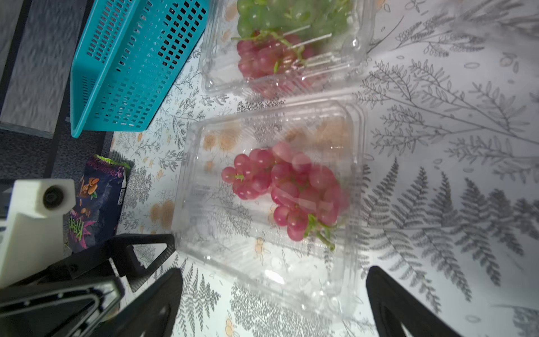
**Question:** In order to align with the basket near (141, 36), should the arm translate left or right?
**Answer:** Left!

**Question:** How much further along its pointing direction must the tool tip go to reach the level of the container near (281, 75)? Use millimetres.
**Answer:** Something like 135 mm.

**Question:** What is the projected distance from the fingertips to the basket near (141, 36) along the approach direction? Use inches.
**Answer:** 11.1 in from the fingertips.

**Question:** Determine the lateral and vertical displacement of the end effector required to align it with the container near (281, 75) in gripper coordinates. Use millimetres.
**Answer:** Go 8 mm to the right and 83 mm up.

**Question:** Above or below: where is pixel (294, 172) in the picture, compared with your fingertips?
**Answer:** Pixel (294, 172) appears above the fingertips in the picture.

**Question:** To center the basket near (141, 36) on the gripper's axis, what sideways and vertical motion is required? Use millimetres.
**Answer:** To line the gripper up with the basket near (141, 36) in its own frame, it should move 205 mm to the left and 129 mm up.

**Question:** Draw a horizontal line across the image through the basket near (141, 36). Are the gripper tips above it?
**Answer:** No.

